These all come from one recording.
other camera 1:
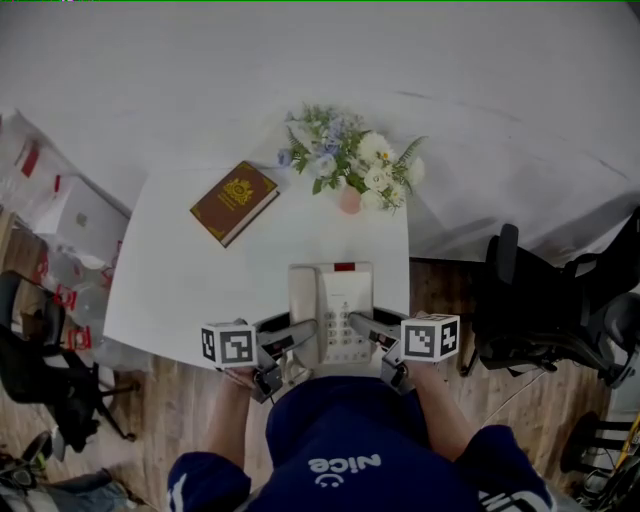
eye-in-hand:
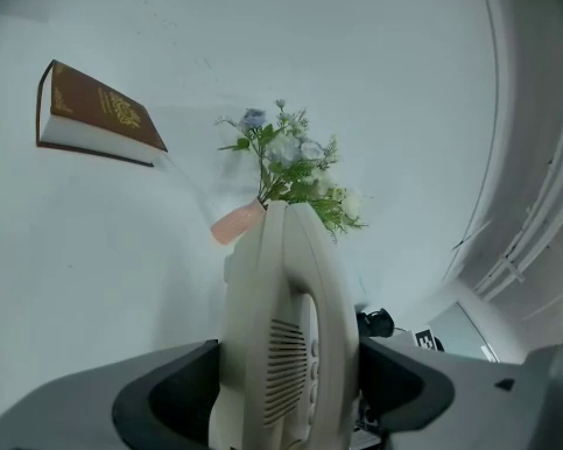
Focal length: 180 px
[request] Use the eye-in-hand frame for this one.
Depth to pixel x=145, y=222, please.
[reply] 22.9 cm.
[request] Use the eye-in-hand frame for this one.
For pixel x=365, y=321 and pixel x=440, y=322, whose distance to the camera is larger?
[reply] Pixel x=440, y=322.
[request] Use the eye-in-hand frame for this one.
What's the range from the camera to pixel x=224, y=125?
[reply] 39.1 cm.
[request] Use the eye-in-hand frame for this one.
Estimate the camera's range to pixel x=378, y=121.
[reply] 45.8 cm.
